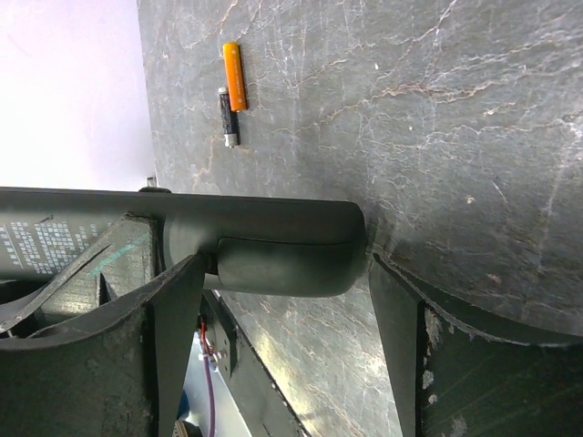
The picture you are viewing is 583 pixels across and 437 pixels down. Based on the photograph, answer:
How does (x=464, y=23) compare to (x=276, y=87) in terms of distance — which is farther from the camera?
(x=276, y=87)

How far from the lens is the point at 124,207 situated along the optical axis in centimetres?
16.0

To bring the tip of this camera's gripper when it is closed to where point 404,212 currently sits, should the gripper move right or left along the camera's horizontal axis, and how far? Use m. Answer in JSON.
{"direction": "right", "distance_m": 0.047}

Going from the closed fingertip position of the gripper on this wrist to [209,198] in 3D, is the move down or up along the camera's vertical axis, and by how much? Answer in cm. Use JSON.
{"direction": "up", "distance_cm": 2.8}

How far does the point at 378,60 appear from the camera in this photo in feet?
0.446

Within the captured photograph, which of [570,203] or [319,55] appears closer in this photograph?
[570,203]

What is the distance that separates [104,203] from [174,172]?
1.031 feet

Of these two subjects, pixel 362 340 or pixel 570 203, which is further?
pixel 362 340

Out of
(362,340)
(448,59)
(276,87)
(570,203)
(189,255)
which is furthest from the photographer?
(276,87)

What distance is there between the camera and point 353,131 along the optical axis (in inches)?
6.14

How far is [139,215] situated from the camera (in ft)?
0.519

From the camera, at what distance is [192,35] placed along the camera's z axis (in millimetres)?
306

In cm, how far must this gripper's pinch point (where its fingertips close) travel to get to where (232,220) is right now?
2.9

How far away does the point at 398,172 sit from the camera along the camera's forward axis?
139 mm

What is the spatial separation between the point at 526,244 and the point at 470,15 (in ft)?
0.226

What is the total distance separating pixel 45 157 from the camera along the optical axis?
1.769 ft

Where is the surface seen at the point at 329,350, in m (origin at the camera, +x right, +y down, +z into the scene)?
(0.023, 0.078, 0.211)

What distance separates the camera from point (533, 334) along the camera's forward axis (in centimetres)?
6.8

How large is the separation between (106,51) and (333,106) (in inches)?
19.44

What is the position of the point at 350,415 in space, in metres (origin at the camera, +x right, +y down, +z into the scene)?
(0.035, 0.114, 0.205)

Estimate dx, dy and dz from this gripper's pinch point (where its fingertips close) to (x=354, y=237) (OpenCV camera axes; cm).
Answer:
(3.0, -1.1, 0.1)

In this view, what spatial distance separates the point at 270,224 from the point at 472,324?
0.297 ft

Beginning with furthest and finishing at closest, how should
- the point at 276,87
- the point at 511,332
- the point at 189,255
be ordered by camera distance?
the point at 276,87
the point at 189,255
the point at 511,332

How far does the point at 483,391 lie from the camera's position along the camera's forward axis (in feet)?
0.209

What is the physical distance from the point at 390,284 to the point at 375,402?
0.096 meters

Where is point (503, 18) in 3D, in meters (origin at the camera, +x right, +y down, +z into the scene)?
(0.058, -0.055, 0.096)

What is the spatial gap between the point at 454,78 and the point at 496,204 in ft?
0.136
